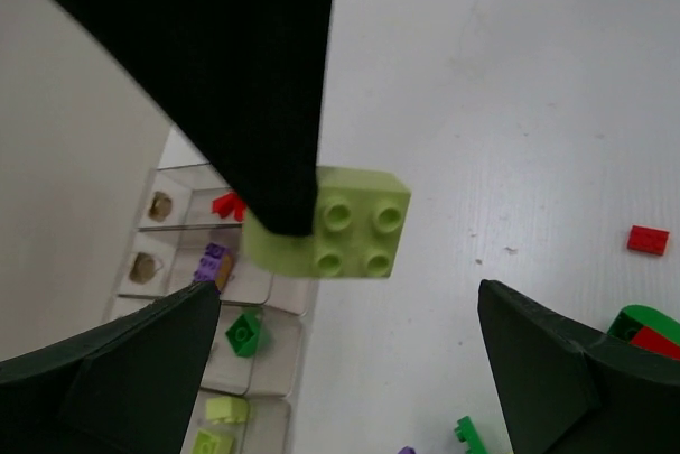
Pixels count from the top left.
<question>If the yellow-green lego seen at x=362, y=203 were nudged slightly to the right from the camera's view, would the yellow-green lego seen at x=362, y=203 and the tiny red lego seen at x=648, y=241 end up closer together or further apart?
Options: further apart | closer together</question>
<answer>closer together</answer>
<question>Looking at a see-through print of this image from behind, is the tiny red lego seen at x=648, y=241 to the left or right of the yellow-green lego seen at x=362, y=203?
Options: left | right</question>
<answer>left</answer>
